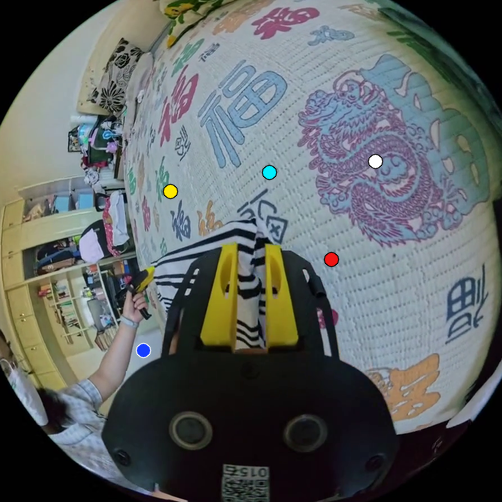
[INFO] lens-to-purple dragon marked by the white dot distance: 3.2 in
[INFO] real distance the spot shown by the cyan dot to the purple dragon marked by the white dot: 3.7 in
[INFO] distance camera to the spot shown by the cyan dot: 5.5 in
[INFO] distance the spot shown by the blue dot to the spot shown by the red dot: 117.6 in
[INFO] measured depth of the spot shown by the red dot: 4.7 in
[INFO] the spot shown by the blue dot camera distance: 75.0 in
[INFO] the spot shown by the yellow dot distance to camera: 11.3 in
